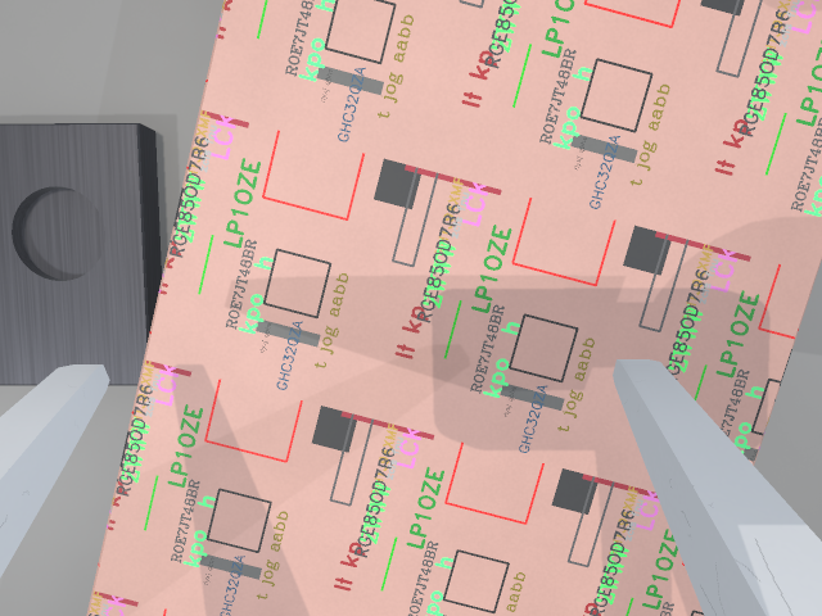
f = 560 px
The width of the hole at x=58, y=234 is 2.7 centimetres.
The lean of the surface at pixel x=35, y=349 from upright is 90°.
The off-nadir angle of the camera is 5°.
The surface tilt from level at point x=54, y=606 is 0°.
